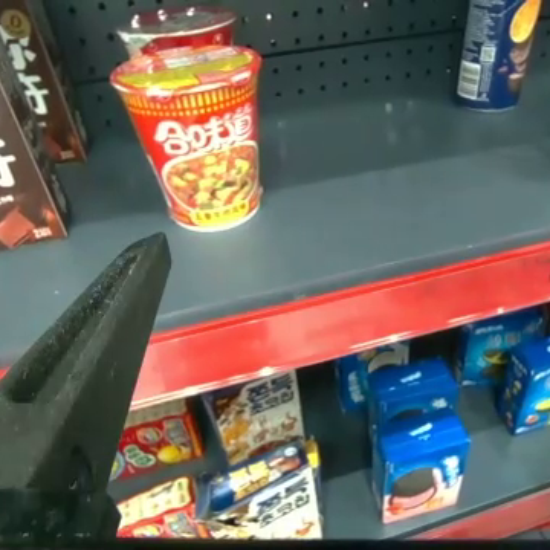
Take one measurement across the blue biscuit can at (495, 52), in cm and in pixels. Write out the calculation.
Real span ≈ 6.2 cm
Edges: (464, 47), (527, 58)
Span in the image = √((527 - 464)² + (58 - 47)²) = 64 px
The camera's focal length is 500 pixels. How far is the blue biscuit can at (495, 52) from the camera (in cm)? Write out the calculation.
Depth = focal length × real span / span in the image = 500 × 6.2 / 64 = 48.4 cm
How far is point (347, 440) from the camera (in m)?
0.686
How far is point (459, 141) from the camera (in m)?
0.461
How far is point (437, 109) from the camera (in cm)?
51.9
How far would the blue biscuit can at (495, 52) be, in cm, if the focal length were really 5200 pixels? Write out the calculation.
Depth = focal length × real span / span in the image = 5200 × 6.2 / 64 = 503.8 cm
